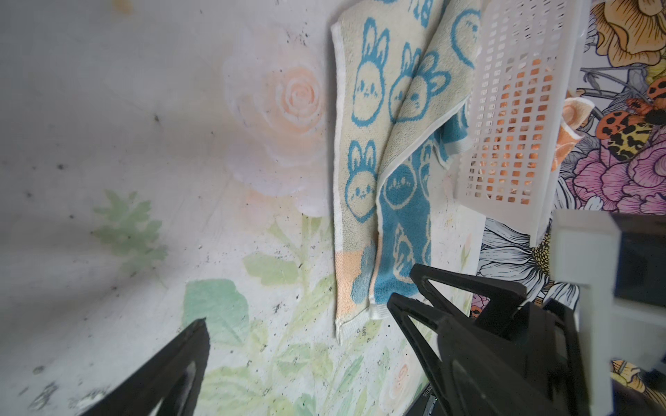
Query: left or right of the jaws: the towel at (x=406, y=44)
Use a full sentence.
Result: In the photo, the towel at (x=406, y=44) is found to the right of the gripper.
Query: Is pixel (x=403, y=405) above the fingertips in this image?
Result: No.
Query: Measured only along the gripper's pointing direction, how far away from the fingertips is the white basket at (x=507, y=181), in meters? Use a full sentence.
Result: The axial distance from the jaws to the white basket at (x=507, y=181) is 0.218 meters.
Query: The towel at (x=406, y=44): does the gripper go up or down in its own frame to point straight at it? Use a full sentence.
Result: To aim directly at the towel at (x=406, y=44), the end effector must shift, in its own frame, up.
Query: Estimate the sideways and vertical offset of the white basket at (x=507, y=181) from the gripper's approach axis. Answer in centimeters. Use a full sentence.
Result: Aligning the claw with the white basket at (x=507, y=181) in the gripper's own frame takes 24.1 centimeters right and 2.8 centimeters down.
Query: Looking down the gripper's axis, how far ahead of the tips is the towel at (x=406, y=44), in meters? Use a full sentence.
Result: Projected onto the approach axis, the distance from the fingertips to the towel at (x=406, y=44) comes to 0.188 meters.
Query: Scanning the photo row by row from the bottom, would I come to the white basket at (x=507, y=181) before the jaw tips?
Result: No.
